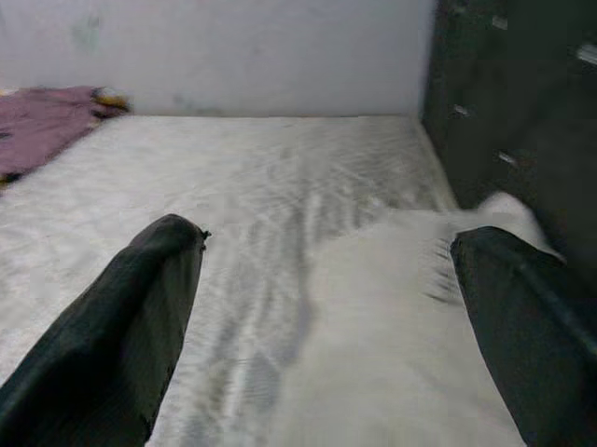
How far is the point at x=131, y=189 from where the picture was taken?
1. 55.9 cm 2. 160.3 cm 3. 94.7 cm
3
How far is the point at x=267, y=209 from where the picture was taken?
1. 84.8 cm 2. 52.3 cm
1
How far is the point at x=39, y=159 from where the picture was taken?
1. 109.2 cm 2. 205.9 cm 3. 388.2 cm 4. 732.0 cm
1
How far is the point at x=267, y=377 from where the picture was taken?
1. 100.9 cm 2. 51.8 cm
2
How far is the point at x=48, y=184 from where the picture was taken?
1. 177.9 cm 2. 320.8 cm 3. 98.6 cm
3
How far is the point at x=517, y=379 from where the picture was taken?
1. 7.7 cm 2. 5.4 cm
1
